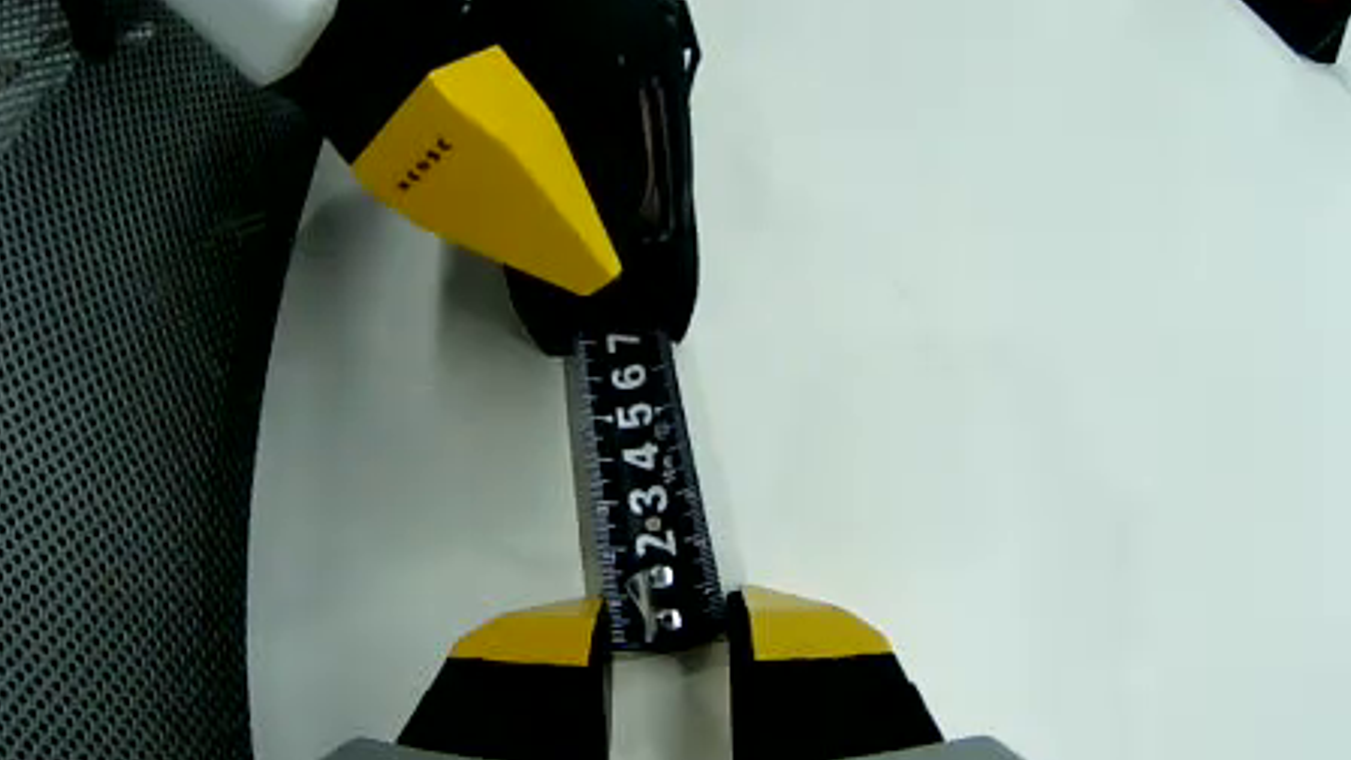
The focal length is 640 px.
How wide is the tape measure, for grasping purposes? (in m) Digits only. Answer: 0.024
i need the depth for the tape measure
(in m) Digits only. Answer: 0.127
